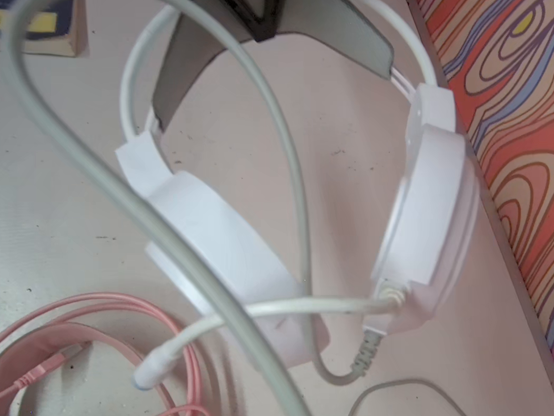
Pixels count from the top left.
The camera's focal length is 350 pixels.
If you measured from the camera, would pixel [461, 32] or pixel [552, 146] be closer?
[A] pixel [552, 146]
[B] pixel [461, 32]
[A] pixel [552, 146]
How far is pixel [435, 46] away from pixel [83, 407]?
[A] 0.70m
[B] 0.37m
[A] 0.70m
Estimate how far from the lens pixel [83, 407] is.
[A] 0.66m
[B] 0.08m
[C] 0.16m
[D] 0.33m
[D] 0.33m
Estimate depth: pixel [545, 136].
[A] 0.43m
[B] 0.21m
[C] 0.61m
[D] 0.30m
[A] 0.43m
